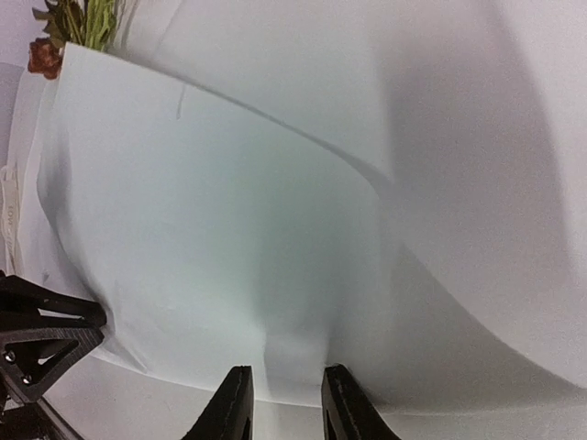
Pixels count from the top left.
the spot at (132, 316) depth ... 16.4 cm
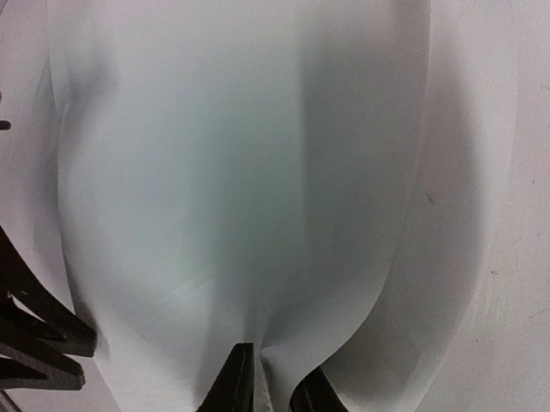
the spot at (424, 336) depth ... 8.7 cm
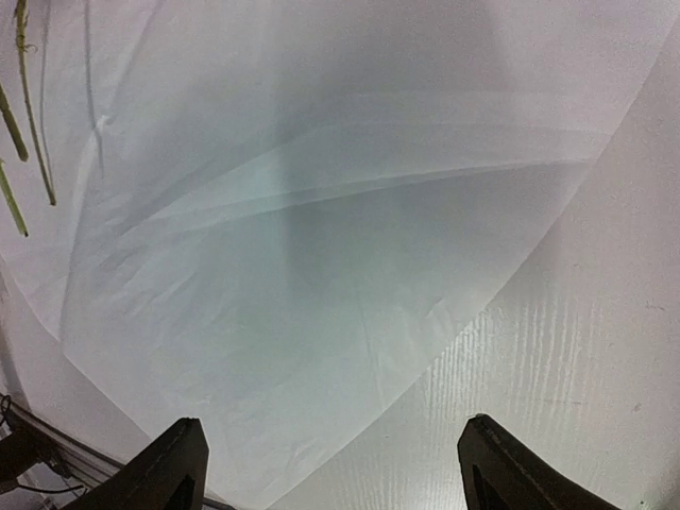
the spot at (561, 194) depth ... 14.2 cm
